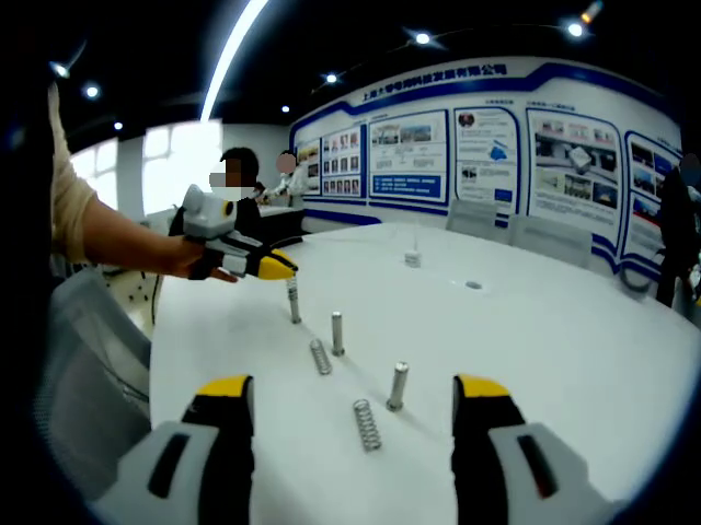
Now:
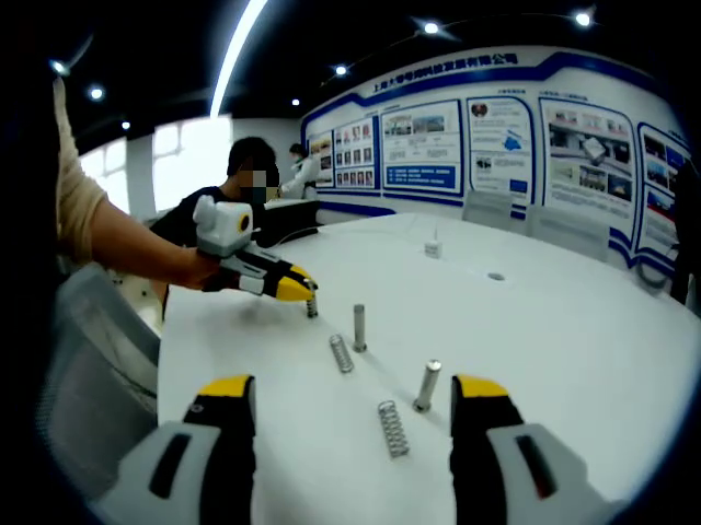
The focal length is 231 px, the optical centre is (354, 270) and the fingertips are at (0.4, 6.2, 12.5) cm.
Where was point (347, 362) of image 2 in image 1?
[326, 365]
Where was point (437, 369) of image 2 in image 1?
[404, 370]
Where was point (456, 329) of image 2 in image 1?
[431, 335]
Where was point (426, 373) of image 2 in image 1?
[395, 374]
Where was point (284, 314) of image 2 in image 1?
[269, 319]
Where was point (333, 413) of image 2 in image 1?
[312, 411]
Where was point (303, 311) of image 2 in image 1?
[287, 316]
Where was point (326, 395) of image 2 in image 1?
[307, 396]
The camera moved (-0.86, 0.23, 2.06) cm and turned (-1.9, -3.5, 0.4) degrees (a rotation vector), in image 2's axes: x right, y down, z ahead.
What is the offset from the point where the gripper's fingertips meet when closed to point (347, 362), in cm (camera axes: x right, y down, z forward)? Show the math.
In image 1: (326, 365)
Lens distortion: small
With the camera's turn undone = (326, 365) rotated by (1.9, 3.5, -0.4) degrees = (341, 356)
Shift in x = 341 - 347 = -6 px, too small to triangulate
Estimated depth: about 22.9 cm
Right of the camera: about -0.7 cm
Down from the camera: about 9.7 cm
Offset = (right, down, depth) - fingertips = (-0.7, 9.7, 22.9) - (0.4, 6.2, 12.5) = (-1.1, 3.5, 10.4) cm
Between the fingers? no
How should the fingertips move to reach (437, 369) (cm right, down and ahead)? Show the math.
In image 1: (404, 370)
Lens distortion: too large to triangulate
Estimated depth: about 15.1 cm
Right of the camera: about 6.1 cm
Down from the camera: about 7.3 cm
Offset = (right, down, depth) - fingertips = (6.1, 7.3, 15.1) - (0.4, 6.2, 12.5) = (5.7, 1.1, 2.6) cm
Between the fingers? no
